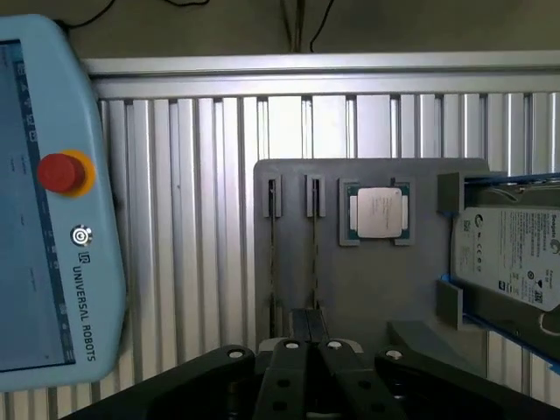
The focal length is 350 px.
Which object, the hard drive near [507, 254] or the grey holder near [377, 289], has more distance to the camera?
The grey holder.
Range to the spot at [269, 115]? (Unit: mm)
309 millimetres.
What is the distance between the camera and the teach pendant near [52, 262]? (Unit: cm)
27.7 centimetres.
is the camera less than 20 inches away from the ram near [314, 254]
Yep.
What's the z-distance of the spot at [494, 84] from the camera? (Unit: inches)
12.1 inches.
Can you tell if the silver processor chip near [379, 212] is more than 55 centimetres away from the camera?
Nope.
